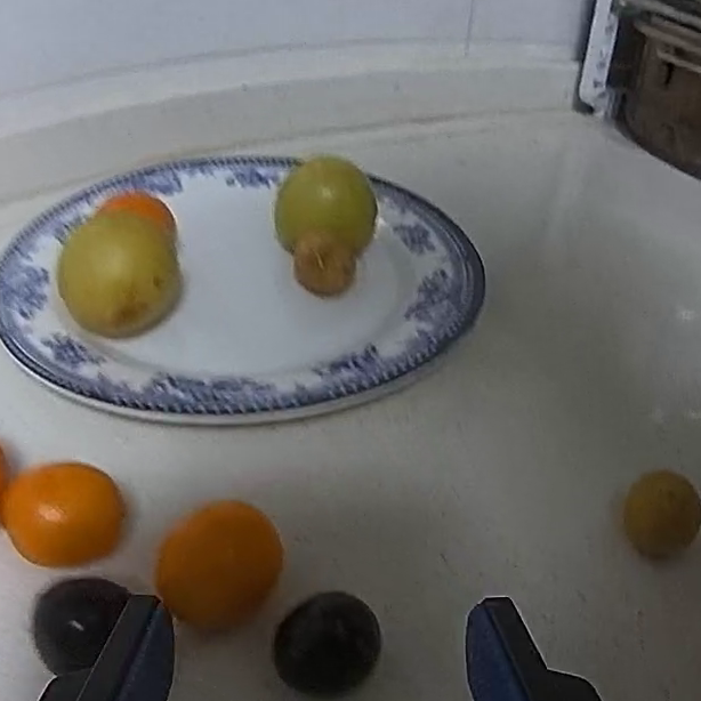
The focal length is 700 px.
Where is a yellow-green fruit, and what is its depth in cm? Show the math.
Pixel: (118, 273)
Endpoints: (63, 301), (171, 246)
Size in the image = sqrt((171 - 63)^2 + (301 - 246)^2) = 121 px
Physical size ≈ 4.6 cm
Depth = focal length * physical size / size in the image = 700 * 4.6 / 121 = 26.6 cm
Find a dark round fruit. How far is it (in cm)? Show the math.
Pixel: (325, 642)
Endpoints: (287, 686), (368, 605)
Size in the image = sqrt((368 - 287)^2 + (686 - 605)^2) = 115 px
Physical size ≈ 2.8 cm
Depth = focal length * physical size / size in the image = 700 * 2.8 / 115 = 17.0 cm
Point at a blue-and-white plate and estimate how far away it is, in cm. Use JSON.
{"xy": [432, 333], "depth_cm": 26.4}
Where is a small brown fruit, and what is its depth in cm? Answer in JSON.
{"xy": [325, 262], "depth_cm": 28.5}
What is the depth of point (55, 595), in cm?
16.1
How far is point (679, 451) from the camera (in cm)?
24.3
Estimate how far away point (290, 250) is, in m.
0.318
